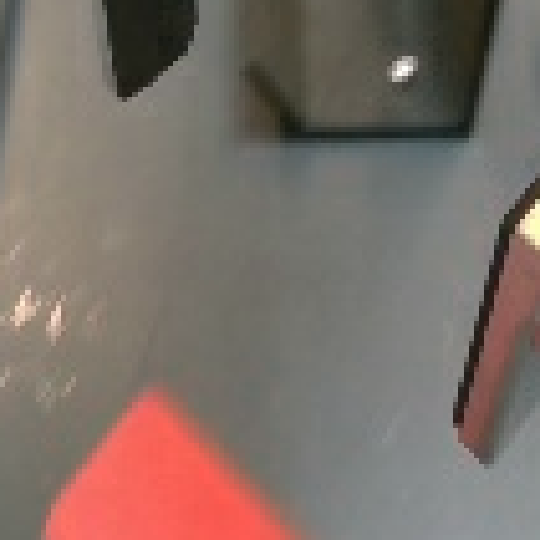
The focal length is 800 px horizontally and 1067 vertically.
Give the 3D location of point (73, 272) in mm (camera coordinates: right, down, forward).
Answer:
(-84, 1, 340)

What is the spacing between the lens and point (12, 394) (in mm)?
313

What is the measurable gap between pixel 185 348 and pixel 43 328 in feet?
0.20

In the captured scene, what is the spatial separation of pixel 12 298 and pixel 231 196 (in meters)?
0.10

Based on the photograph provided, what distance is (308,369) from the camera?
0.32m

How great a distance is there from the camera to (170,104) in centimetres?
38.6

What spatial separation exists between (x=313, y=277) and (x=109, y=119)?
0.384 feet

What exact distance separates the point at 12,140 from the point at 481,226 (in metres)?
0.22

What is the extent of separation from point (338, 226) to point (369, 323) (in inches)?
1.58

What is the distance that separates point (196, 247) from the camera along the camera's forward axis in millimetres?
347

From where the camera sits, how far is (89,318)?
33.0 cm

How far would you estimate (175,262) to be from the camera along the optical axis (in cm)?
34.3

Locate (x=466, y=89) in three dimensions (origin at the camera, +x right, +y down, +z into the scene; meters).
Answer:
(0.088, -0.060, 0.364)

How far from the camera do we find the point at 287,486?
0.967 feet

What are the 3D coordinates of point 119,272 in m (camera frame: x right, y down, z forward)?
(-0.064, 0.001, 0.340)

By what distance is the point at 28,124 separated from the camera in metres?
0.38

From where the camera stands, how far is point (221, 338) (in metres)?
0.33

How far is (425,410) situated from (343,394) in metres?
0.03
